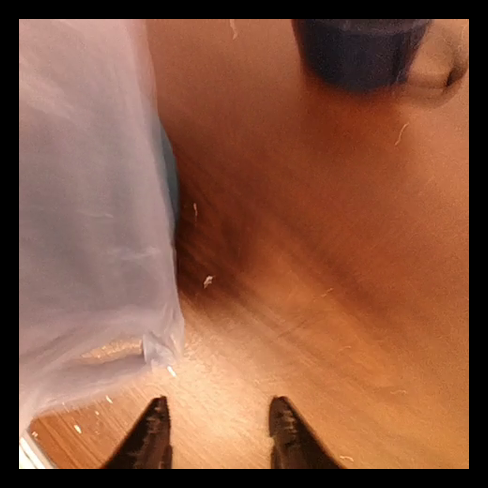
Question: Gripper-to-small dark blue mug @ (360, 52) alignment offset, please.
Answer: 0.076 meters to the right, 0.125 meters up

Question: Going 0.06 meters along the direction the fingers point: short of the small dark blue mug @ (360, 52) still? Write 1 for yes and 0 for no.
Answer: 1

